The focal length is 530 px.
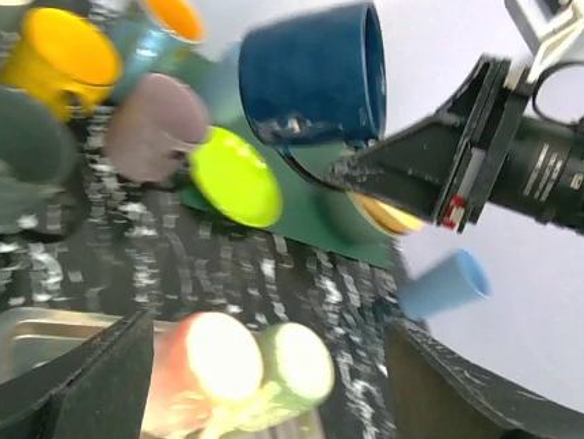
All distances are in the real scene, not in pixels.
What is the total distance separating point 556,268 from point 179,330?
68.9 centimetres

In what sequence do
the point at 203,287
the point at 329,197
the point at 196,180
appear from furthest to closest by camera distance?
the point at 329,197 → the point at 196,180 → the point at 203,287

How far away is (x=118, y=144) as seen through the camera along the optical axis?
0.542 meters

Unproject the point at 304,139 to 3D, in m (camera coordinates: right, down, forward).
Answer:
(0.008, -0.050, 0.343)

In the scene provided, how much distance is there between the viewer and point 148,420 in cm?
41.7

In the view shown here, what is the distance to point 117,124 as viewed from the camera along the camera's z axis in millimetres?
539

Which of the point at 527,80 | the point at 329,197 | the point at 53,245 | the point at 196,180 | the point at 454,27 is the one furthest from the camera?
the point at 454,27

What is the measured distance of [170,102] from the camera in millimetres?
551

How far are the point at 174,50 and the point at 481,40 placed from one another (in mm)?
581

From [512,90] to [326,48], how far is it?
10.7 cm

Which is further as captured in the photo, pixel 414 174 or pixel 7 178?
pixel 7 178

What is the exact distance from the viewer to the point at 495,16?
0.889 m

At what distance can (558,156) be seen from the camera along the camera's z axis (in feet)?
0.986

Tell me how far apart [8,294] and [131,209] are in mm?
168

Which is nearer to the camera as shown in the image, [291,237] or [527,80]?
[527,80]

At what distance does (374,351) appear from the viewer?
749 millimetres

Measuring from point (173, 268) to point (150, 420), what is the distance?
0.171 metres

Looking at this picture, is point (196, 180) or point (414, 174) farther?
point (196, 180)

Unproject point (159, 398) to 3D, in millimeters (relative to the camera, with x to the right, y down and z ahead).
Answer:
(-104, 141, 403)

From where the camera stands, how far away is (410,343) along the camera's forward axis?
125 mm

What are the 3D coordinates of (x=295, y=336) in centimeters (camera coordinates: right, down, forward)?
(0.3, 10.9, 48.9)

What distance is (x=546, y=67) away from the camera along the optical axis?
306 millimetres
